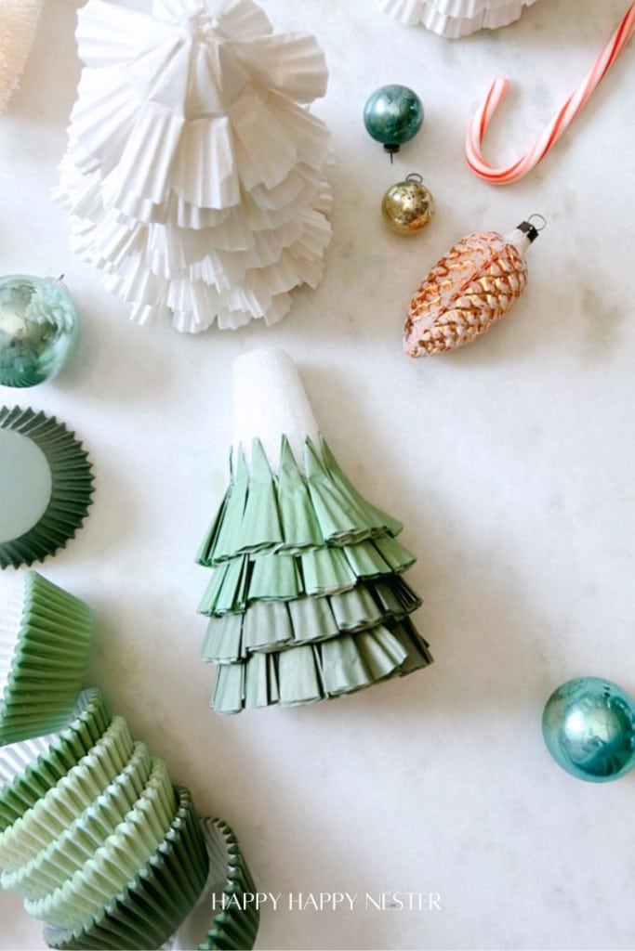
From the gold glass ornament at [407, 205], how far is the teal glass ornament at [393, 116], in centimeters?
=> ~3.8 cm
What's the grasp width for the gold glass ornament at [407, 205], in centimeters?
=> ~2.3 cm
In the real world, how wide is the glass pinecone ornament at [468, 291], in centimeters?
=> ~3.6 cm
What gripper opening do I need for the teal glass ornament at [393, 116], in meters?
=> ~0.025 m
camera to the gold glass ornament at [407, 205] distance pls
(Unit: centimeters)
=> ~51.0 cm
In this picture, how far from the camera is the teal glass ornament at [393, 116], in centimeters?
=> ~50.5 cm
